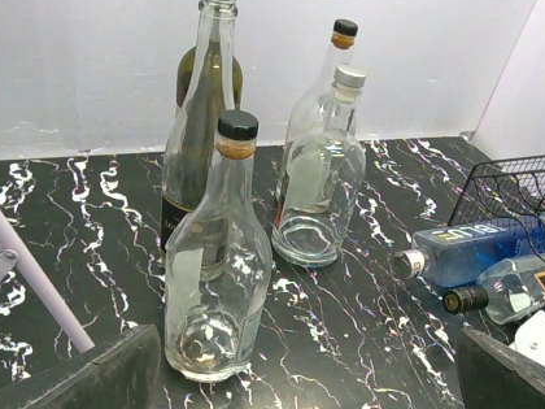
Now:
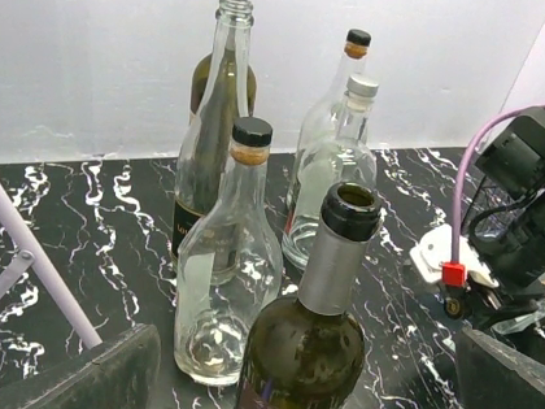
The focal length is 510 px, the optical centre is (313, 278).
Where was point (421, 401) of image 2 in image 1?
[413, 393]
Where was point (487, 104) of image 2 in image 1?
[475, 94]
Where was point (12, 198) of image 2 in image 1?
out of view
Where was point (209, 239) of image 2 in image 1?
[198, 234]
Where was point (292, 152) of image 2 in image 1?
[281, 145]
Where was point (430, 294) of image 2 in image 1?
[422, 285]
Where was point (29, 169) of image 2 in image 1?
[13, 166]
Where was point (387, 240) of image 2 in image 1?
[377, 232]
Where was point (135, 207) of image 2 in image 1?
[123, 202]
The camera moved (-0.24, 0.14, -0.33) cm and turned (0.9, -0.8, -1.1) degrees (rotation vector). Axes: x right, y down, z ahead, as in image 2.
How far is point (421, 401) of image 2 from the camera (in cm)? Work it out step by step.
In image 1: (413, 393)
Lens distortion: small
Without the rotation = (413, 393) rotated by (-0.9, 0.8, 1.1) degrees = (418, 404)
Disparity in x = 418 - 421 = -3 px, too small to triangulate
Depth by eye ≈ 53.5 cm
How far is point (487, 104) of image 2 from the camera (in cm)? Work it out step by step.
In image 1: (475, 94)
Lens distortion: small
Without the rotation = (475, 94) rotated by (-0.9, 0.8, 1.1) degrees = (485, 105)
Disparity in x = 485 - 487 = -2 px, too small to triangulate
Depth by eye ≈ 103.5 cm
